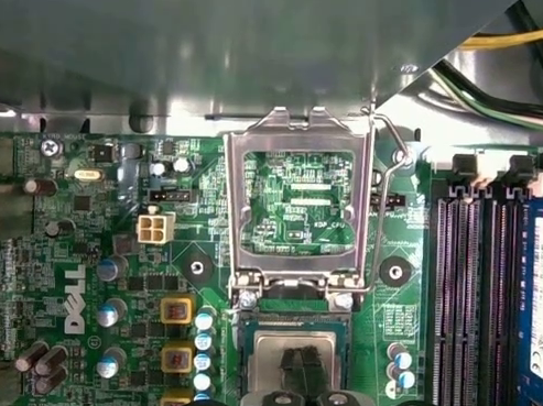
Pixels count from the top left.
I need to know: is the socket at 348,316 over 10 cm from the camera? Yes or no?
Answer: Yes
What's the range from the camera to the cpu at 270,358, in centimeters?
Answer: Looks like 15.9 cm.
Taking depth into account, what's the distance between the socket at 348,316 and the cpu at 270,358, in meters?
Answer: Around 0.033 m.
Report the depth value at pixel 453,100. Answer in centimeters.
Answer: Looks like 17.1 cm.
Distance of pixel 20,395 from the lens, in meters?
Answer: Maybe 0.168 m.
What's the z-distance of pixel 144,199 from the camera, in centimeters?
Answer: The depth is 16.5 cm.
